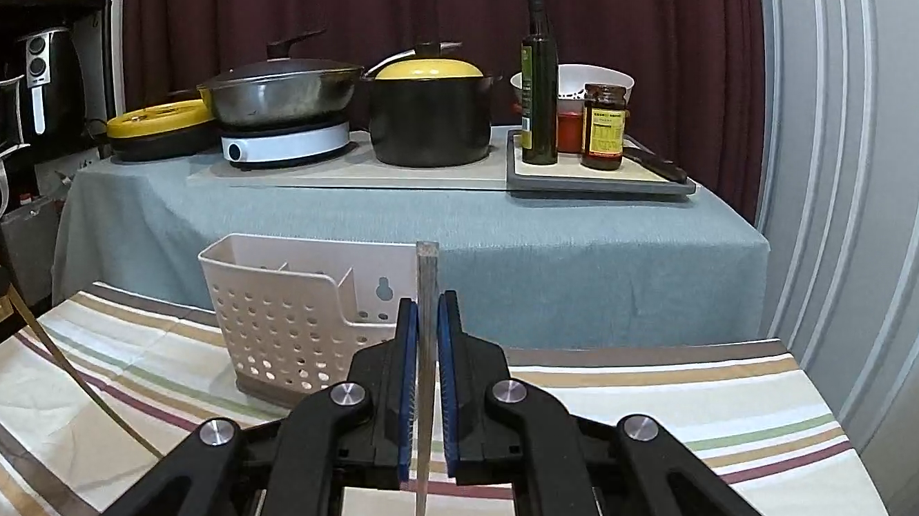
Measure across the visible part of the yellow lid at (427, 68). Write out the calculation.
Physical size ≈ 15.9 cm
Edge pixels: (382, 69), (477, 67)
Size in the image = √((477 - 382)² + (69 - 67)²) = 95 px
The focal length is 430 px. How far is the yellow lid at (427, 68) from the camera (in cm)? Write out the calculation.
Distance from the camera = focal length · physical size / size in the image = 430 · 15.9 / 95 = 72.0 cm
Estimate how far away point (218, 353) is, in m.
0.420
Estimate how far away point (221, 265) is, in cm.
31.3
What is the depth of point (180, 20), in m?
1.031
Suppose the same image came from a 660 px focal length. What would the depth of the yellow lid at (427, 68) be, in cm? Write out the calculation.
Distance from the camera = focal length · physical size / size in the image = 660 · 15.9 / 95 = 110.5 cm
